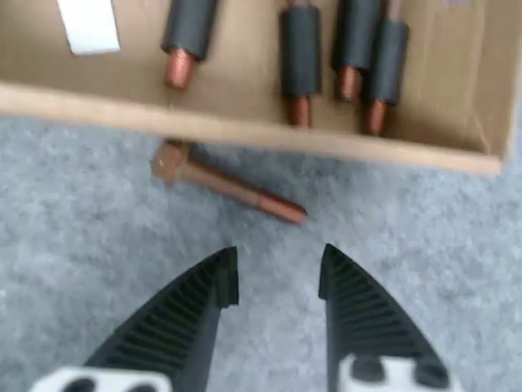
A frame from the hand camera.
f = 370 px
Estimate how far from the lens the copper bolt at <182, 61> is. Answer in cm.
approximately 14.1 cm

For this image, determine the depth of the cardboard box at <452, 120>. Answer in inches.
approximately 6.0 in

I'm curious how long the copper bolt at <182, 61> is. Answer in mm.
approximately 14 mm

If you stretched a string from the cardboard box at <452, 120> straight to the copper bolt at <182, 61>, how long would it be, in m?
approximately 0.111 m

